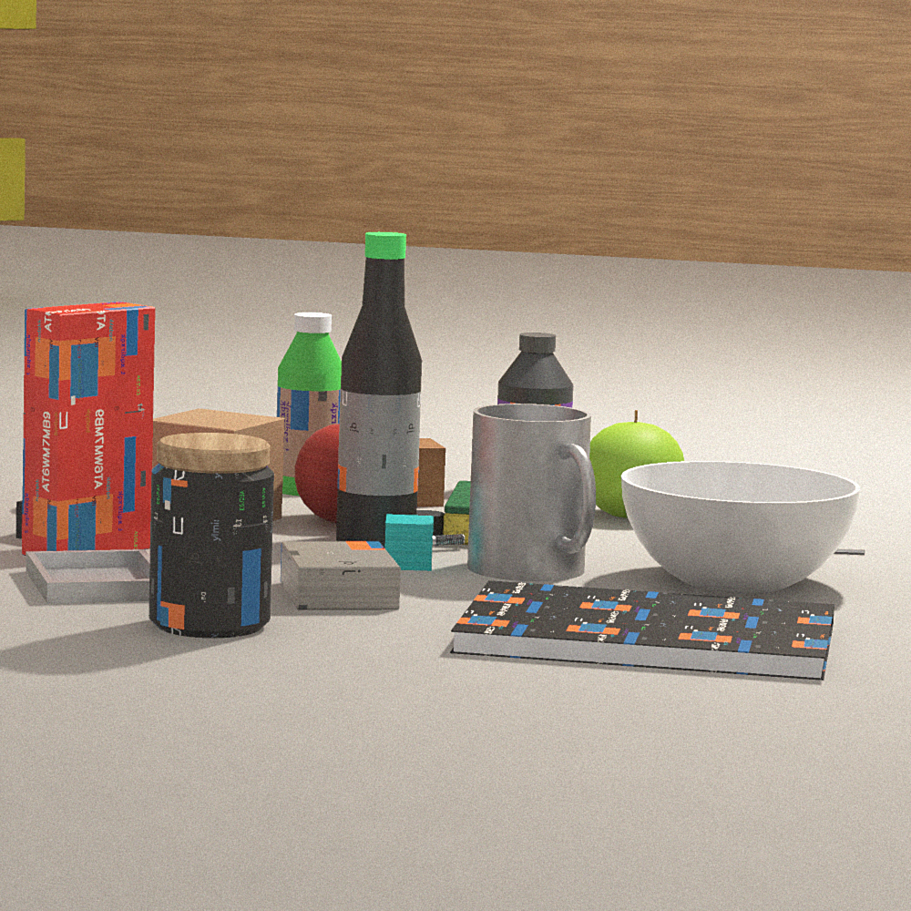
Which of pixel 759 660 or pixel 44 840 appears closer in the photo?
pixel 44 840

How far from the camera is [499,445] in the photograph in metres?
2.09

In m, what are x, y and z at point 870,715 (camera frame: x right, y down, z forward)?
(0.246, 0.154, 1.755)

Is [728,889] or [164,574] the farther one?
[164,574]

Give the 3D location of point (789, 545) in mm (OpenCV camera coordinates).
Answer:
(230, 62, 2047)

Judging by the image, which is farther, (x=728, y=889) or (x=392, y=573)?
(x=392, y=573)

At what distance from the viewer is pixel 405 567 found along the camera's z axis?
2125 millimetres

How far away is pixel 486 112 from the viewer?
4.49 meters

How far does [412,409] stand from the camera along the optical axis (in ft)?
7.20

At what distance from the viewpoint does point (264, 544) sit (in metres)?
1.90

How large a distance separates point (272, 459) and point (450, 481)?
0.842 feet

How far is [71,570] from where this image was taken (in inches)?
81.38

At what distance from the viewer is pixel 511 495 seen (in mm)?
2094

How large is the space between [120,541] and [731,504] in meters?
0.45

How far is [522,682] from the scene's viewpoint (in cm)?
180.4

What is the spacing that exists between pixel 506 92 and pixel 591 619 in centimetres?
264.3

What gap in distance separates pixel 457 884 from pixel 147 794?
0.684 feet
